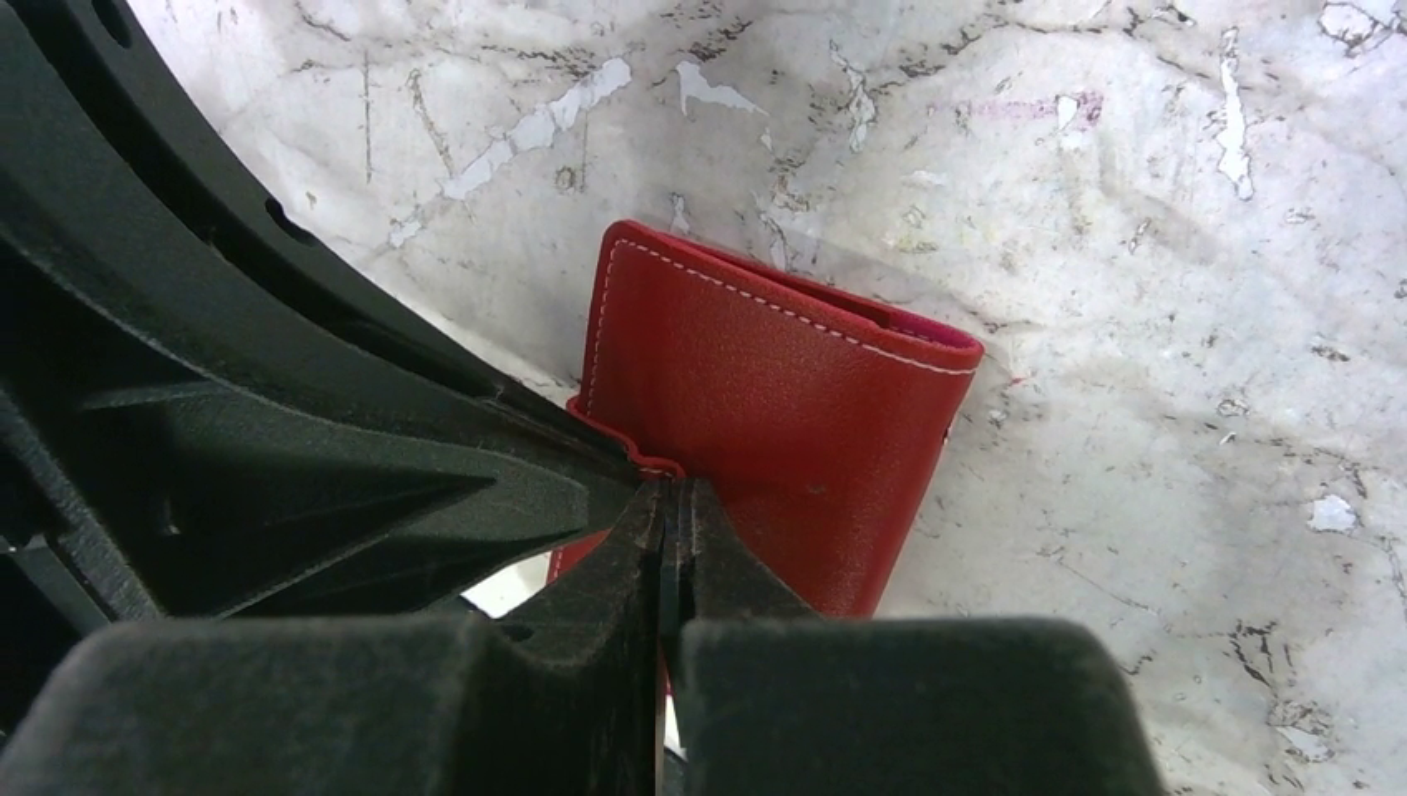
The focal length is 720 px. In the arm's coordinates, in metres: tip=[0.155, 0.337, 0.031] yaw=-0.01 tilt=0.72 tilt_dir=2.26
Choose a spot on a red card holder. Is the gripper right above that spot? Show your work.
Red card holder: at (769, 385)
Going straight down, the gripper lands at: (724, 454)
Error right in the picture ≈ 0.019 m
Error up in the picture ≈ 0.025 m
Picture right, in the arm's axes = (cos(yaw), sin(yaw)) = (cos(-0.01), sin(-0.01)) = (1.000, -0.010)
Picture up, in the arm's axes = (-sin(yaw), cos(yaw)) = (0.010, 1.000)
Move = error right × picture right + error up × picture up = 0.019 × (1.000, -0.010) + 0.025 × (0.010, 1.000) = (0.019, 0.025) m
Goal = tip + move = (0.155, 0.337) + (0.019, 0.025) = (0.174, 0.362) m
Length of the move = √(0.019² + 0.025²) = 0.031 m
Lined up (within 0.02 m)? 0.031 ≥ 0.02, so no
